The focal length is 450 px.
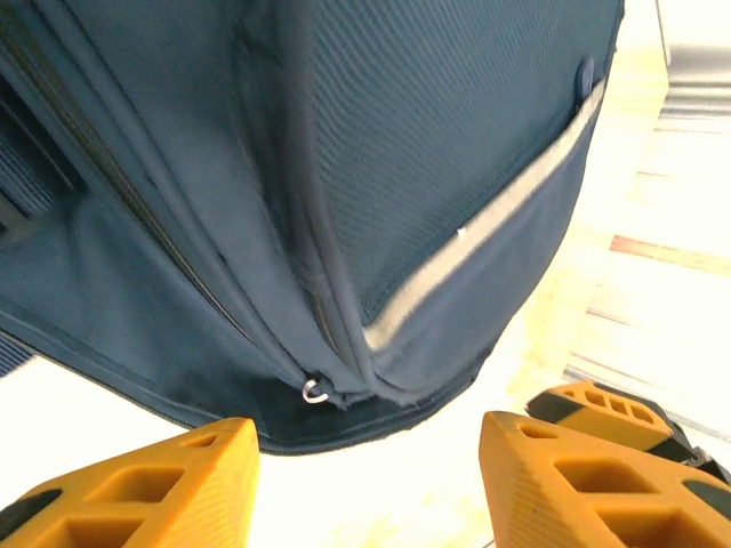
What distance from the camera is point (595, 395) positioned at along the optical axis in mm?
214

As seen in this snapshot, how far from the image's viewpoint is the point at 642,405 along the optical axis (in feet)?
0.704

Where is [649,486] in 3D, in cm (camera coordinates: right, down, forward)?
(4.0, 3.0, 6.2)

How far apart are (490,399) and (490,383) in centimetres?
2.6

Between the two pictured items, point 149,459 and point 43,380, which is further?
point 43,380

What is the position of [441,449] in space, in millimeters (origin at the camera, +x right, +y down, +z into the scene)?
(76, 166, 423)

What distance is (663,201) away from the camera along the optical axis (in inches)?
27.46

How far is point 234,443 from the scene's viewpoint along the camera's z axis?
0.081 meters

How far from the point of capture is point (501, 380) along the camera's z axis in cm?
48.9

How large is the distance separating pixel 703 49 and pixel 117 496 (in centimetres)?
93.7

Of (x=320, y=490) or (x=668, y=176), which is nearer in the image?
(x=320, y=490)

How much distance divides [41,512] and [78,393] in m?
0.118

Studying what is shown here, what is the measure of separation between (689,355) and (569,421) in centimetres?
57.1

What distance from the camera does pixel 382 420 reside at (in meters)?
0.212

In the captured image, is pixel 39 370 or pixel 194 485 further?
pixel 39 370

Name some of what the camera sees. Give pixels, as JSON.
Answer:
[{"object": "tiny metal ring", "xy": [314, 394]}]

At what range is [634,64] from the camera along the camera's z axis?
519 mm

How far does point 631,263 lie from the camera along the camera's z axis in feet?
2.320
